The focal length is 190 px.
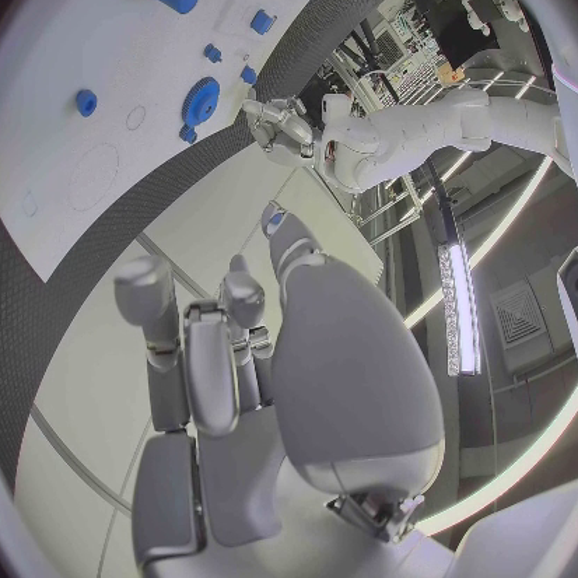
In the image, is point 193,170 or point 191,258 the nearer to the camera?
point 193,170

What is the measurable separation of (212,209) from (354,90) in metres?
1.112

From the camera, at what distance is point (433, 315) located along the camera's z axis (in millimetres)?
2008

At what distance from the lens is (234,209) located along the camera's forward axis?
1.146m

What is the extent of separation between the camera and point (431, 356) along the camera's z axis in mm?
1887

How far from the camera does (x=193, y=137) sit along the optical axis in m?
0.233

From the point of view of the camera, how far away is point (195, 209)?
95.4cm

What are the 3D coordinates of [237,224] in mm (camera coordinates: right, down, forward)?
(-335, -332, 1176)

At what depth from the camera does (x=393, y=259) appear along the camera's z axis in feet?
8.515

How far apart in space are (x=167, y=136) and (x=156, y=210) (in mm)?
180

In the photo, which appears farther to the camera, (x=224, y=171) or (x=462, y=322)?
(x=224, y=171)

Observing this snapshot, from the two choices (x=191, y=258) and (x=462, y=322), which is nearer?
(x=462, y=322)

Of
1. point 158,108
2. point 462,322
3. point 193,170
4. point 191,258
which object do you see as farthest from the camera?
point 191,258

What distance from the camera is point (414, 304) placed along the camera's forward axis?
7.402 ft

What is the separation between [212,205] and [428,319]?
259.3cm

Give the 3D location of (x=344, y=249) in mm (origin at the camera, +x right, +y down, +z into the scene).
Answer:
(405, -228, 1328)

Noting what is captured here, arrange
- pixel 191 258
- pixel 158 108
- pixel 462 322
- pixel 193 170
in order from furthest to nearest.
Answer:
pixel 191 258 > pixel 462 322 > pixel 193 170 > pixel 158 108

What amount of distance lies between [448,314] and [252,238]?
1148mm

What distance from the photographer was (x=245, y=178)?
1166 millimetres

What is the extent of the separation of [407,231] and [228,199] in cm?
277.1

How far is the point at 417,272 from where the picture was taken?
2371 mm

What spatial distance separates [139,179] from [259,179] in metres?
1.149

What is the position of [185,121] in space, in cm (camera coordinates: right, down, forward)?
(-14.2, -18.3, 19.8)
